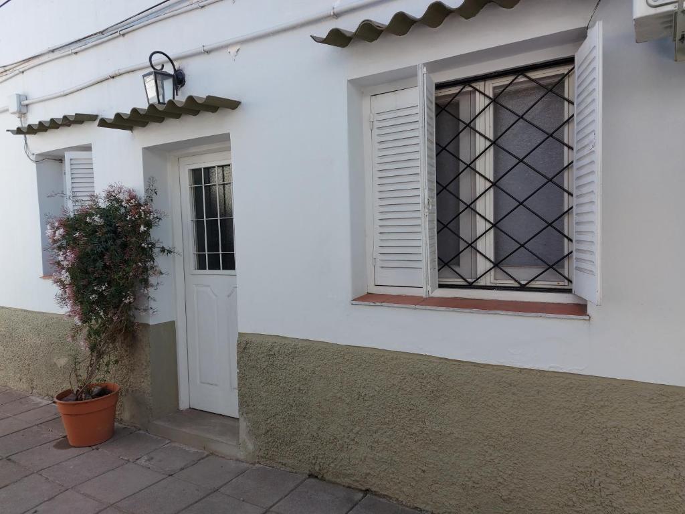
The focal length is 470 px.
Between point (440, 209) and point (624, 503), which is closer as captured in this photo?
point (624, 503)

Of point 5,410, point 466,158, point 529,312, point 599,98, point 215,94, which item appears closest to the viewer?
point 599,98

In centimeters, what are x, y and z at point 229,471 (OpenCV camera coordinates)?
(-89, 170, 376)

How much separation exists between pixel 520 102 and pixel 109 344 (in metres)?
4.20

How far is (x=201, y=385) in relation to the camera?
4.70 meters

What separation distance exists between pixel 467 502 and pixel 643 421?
3.76 ft

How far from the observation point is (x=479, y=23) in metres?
2.78

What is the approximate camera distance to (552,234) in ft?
9.68

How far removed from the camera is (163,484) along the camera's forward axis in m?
3.58

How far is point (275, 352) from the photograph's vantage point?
144 inches

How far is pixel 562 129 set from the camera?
9.38 feet

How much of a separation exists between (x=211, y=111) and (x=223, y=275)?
150 centimetres

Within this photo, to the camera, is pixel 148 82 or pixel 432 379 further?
pixel 148 82

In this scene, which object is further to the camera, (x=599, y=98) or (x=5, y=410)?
(x=5, y=410)

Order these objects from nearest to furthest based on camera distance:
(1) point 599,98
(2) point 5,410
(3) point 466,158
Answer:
(1) point 599,98
(3) point 466,158
(2) point 5,410

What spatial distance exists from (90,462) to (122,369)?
0.97m

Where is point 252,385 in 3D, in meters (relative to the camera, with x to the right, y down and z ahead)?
(-0.73, 1.04, 3.84)

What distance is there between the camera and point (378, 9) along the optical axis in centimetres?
313

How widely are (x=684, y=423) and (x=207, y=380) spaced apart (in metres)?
3.82

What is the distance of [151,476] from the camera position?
3717mm

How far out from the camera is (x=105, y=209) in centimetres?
423

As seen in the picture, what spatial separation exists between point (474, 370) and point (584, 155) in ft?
4.45

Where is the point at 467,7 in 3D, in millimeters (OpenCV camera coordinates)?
(691, -1372, 2607)
